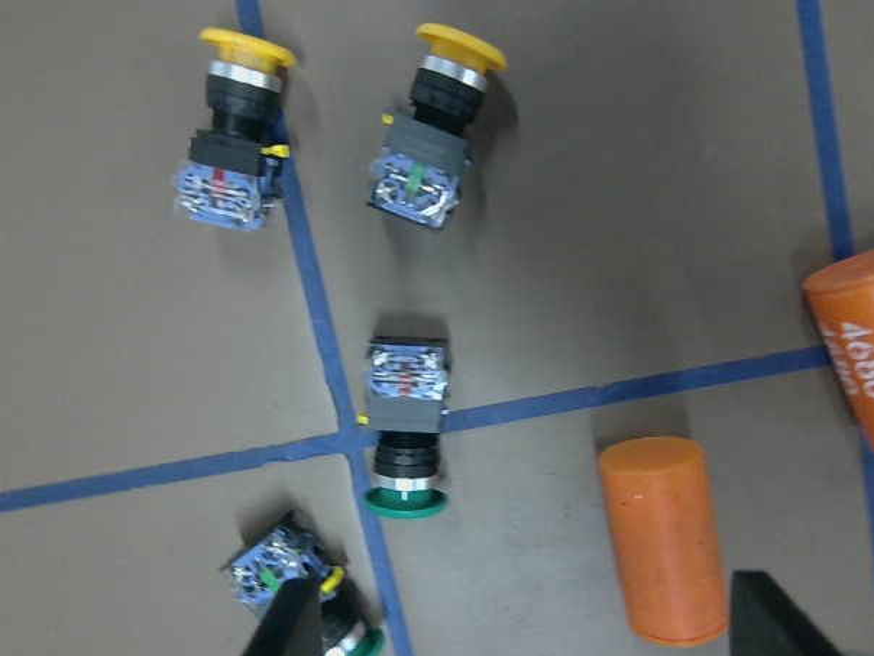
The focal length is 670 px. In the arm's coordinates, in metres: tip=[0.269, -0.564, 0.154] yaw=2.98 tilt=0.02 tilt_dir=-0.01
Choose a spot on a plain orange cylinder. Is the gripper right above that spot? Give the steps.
Plain orange cylinder: pixel (654, 477)
Where the gripper would land: (503, 430)
Offset right in the image ≈ 0.061 m
Offset up in the image ≈ -0.010 m
Image right, in the arm's axes = (cos(yaw), sin(yaw)) = (cos(2.98), sin(2.98)) = (-0.987, 0.161)
Image up, in the arm's axes = (-sin(yaw), cos(yaw)) = (-0.161, -0.987)
Move = offset right × image right + offset up × image up = 0.061 × (-0.987, 0.161) + (-0.010) × (-0.161, -0.987) = (-0.059, 0.020) m
New position = tip + move = (0.269, -0.564) + (-0.059, 0.020) = (0.210, -0.544) m
Length of the move = √((-0.059)² + 0.020²) = 0.062 m
Lined up (within 0.02 m)? 0.062 ≥ 0.02, so no
